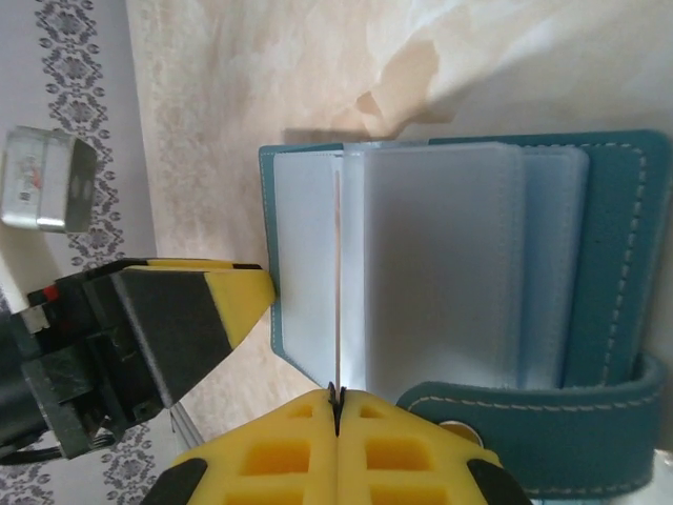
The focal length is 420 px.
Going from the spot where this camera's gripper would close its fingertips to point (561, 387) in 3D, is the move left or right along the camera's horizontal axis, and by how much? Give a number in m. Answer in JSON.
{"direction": "right", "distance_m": 0.047}

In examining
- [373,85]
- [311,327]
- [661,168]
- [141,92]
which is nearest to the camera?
[661,168]

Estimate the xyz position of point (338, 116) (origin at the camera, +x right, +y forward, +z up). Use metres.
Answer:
(0.001, 0.160, 0.055)

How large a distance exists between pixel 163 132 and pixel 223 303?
1.092ft

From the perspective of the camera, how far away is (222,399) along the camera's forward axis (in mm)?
369

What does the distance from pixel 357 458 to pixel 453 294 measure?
4.8 cm

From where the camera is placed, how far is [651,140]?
2.87 inches

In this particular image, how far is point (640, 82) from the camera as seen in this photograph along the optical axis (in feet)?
0.249

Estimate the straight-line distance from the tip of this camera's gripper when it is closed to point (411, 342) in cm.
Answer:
2.9

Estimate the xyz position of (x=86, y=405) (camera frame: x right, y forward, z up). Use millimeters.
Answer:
(-98, 161, -58)

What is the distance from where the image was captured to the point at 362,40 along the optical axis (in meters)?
0.142

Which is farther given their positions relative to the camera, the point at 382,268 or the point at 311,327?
the point at 311,327

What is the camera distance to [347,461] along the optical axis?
0.204ft

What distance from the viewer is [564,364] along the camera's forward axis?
0.285 feet

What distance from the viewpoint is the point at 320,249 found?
152mm

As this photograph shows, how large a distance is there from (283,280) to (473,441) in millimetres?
127

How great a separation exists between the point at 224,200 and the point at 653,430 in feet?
0.878

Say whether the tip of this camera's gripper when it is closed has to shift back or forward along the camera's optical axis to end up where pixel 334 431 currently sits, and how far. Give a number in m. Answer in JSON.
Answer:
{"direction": "back", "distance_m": 0.022}

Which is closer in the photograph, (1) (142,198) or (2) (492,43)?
(2) (492,43)

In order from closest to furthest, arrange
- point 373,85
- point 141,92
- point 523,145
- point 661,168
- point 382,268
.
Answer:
point 661,168 < point 523,145 < point 382,268 < point 373,85 < point 141,92

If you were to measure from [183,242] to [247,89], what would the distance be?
233 millimetres

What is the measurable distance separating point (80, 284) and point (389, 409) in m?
0.146

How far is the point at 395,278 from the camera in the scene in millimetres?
112

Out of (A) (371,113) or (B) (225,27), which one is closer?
(A) (371,113)

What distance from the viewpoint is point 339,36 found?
0.154 meters

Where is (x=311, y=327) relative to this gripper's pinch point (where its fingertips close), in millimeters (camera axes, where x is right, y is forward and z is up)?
(-11, 77, 6)

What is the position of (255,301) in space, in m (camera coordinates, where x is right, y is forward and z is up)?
(-0.037, 0.189, -0.020)
